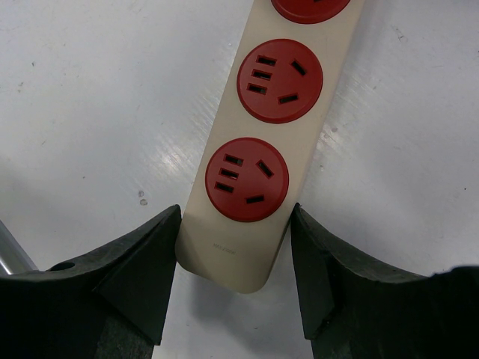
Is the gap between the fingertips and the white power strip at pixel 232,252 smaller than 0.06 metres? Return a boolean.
true

